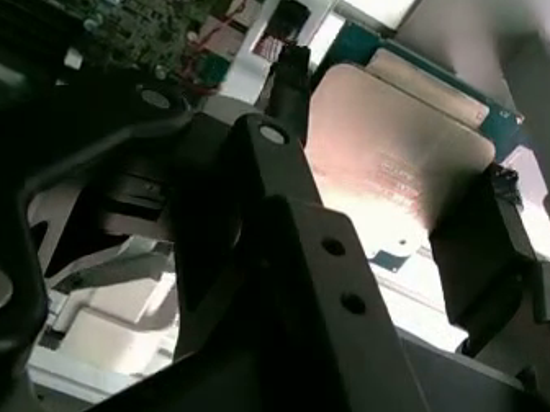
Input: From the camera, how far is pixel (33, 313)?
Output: Depth: 6.7 cm.
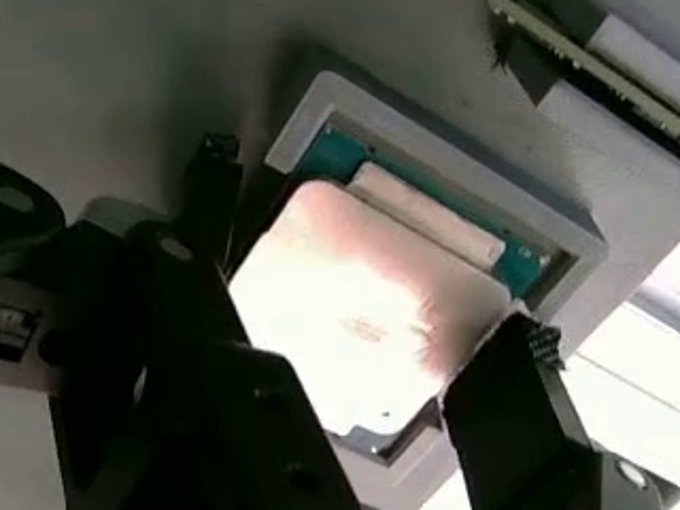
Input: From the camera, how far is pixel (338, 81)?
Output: Depth: 12.9 cm.
